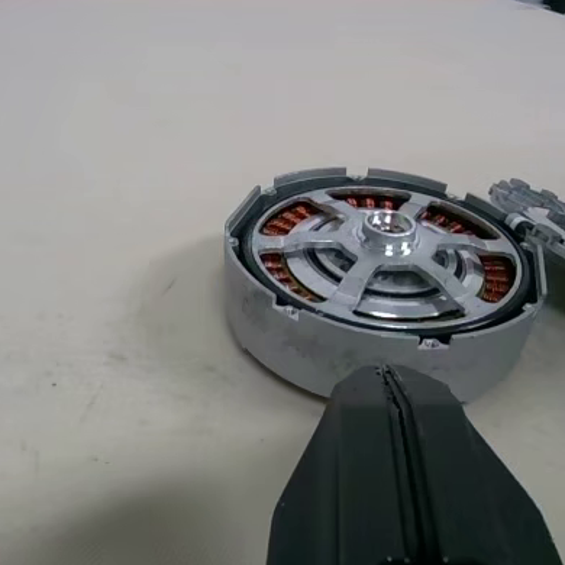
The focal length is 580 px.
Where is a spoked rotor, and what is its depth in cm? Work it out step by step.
Pixel: (384, 248)
Endpoints: (225, 279), (546, 288)
Span in the image = √((546 − 225)² + (288 − 279)²) = 321 px
Physical span ≈ 9.3 cm
Distance = focal length × physical span ÷ span in the image = 580 × 9.3 ÷ 321 = 16.8 cm
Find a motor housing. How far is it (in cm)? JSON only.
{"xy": [304, 344], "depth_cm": 14.0}
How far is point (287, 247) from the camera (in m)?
0.160
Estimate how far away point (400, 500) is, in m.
0.063
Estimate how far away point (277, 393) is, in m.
0.149
